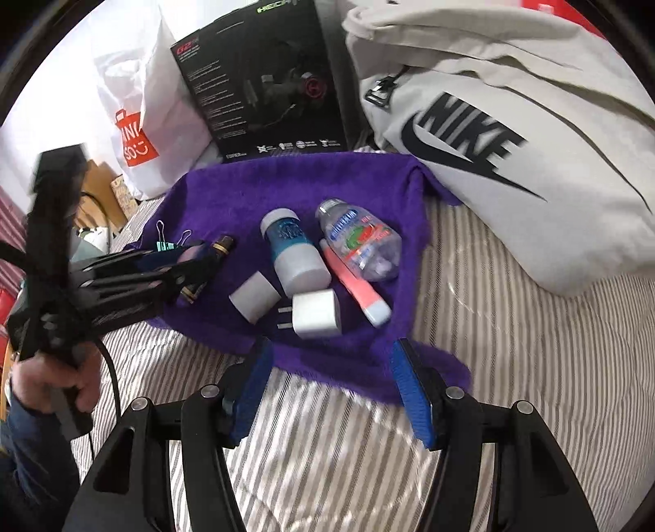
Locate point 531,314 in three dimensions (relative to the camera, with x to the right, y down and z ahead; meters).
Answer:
(0.156, 0.028, 0.152)

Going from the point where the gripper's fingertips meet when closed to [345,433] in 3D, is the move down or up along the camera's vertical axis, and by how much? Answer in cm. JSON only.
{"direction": "down", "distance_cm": 6.5}

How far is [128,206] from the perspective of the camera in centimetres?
62.1

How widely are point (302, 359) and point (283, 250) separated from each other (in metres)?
0.081

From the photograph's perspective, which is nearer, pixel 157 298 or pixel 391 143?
pixel 157 298

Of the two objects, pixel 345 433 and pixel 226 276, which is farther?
pixel 226 276

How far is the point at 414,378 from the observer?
0.271 feet

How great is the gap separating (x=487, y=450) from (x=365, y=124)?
379mm

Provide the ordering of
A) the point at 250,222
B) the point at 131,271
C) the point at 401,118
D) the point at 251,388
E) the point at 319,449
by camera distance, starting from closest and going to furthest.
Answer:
the point at 251,388, the point at 319,449, the point at 131,271, the point at 401,118, the point at 250,222

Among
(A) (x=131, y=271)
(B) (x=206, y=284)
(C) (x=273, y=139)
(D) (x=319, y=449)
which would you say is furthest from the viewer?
(C) (x=273, y=139)

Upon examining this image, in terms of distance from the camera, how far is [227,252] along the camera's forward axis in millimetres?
237

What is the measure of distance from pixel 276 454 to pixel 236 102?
0.387m

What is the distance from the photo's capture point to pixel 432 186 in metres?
0.213

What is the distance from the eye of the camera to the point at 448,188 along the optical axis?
0.206 meters

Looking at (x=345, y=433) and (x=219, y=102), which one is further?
(x=219, y=102)

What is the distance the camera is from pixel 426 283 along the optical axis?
0.613 feet

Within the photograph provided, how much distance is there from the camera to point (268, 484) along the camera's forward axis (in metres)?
0.129

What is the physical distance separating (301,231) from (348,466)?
17.6 cm

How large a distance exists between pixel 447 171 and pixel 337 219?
0.340ft

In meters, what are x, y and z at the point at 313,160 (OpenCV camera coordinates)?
(-0.021, -0.128, 0.251)

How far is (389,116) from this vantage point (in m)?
0.216

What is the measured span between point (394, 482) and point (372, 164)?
26.8cm

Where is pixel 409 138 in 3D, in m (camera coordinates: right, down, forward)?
(0.071, -0.131, 0.202)

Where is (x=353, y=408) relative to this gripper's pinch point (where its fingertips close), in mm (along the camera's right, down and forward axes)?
(13, 49, 21)

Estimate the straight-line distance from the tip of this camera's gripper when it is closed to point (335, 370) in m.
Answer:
0.014

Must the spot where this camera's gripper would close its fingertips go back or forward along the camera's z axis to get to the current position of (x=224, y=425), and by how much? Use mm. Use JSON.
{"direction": "back", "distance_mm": 67}

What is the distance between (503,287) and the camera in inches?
6.66
